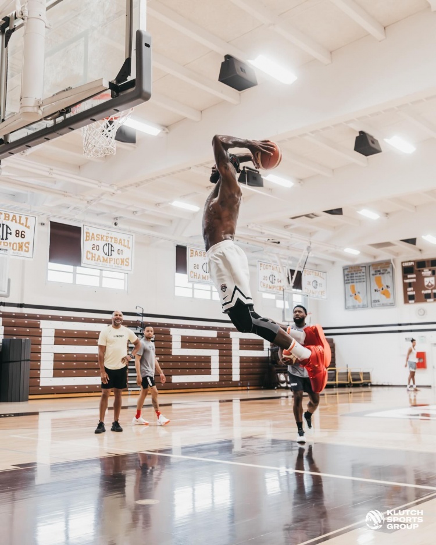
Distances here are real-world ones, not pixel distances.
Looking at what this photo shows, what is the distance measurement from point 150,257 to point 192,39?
12439mm

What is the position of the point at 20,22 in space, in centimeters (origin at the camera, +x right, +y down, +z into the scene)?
(-189, -239, 523)

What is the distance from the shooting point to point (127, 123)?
456 inches

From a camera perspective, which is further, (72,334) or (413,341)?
(413,341)

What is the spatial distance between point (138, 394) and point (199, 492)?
14828mm

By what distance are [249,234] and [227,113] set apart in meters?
8.91

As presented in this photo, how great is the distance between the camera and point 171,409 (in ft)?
42.1

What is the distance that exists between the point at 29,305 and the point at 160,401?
519cm

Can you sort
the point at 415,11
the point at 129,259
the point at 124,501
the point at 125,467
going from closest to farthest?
the point at 124,501 < the point at 125,467 < the point at 415,11 < the point at 129,259

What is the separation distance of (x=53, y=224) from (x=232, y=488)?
14.6m

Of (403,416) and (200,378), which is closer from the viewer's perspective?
(403,416)

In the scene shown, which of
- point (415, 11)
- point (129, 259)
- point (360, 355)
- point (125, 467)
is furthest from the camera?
point (360, 355)

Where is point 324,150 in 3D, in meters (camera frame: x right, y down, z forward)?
(2.66, -3.02, 13.61)

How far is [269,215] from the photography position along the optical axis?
1634 centimetres

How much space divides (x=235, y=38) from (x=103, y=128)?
303cm

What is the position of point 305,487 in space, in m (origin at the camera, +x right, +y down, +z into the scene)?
(0.72, 1.78, 4.52)

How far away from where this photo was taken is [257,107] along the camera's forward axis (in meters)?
10.6

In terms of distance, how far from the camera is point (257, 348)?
935 inches

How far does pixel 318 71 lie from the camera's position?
32.4 ft

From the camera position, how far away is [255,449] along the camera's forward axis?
6695 mm

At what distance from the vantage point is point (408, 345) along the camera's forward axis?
25.1 m

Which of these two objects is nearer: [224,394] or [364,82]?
[364,82]

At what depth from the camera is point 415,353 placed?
22.3 meters
